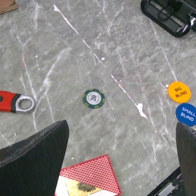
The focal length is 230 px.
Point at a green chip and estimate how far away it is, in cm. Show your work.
Pixel: (94, 98)
Endpoints: (82, 98), (104, 98)
Apparent size = 104 - 82 = 22 px
Real size ~ 4.1 cm
Distance = focal length * real size / apparent size = 230 * 4.1 / 22 = 42.9 cm
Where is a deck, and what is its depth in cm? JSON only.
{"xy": [87, 185], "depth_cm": 33.3}
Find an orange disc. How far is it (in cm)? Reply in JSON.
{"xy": [178, 92], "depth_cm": 46.9}
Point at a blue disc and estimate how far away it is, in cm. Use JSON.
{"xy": [186, 114], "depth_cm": 44.9}
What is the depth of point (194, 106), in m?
0.466
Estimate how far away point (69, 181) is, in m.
0.330
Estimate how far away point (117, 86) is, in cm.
44.7
